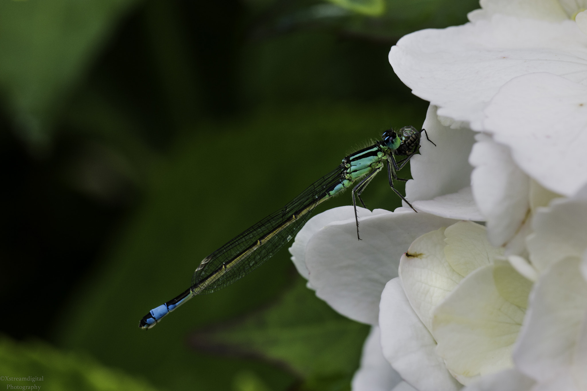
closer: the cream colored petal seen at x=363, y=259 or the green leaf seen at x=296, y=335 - The cream colored petal.
